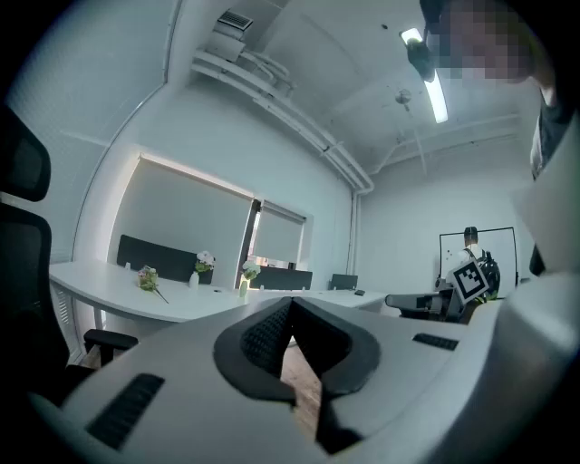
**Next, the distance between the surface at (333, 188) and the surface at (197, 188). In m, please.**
~2.026 m

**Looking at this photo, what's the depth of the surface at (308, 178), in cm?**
~188.1 cm

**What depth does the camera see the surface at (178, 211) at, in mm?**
~1036 mm

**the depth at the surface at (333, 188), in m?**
~2.250 m

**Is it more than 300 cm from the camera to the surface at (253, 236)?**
No

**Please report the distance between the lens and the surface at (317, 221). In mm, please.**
~1901 mm

